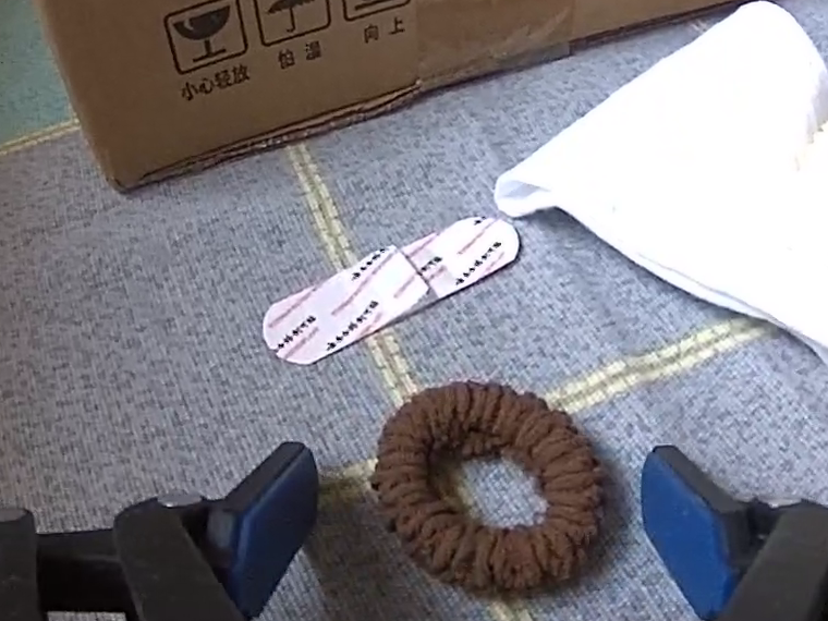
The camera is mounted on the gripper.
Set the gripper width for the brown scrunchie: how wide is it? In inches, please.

1.7 in or so.

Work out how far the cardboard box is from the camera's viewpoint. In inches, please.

Roughly 7.9 in from the viewpoint.

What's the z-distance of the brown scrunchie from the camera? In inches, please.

The brown scrunchie sits about 6.4 in away.

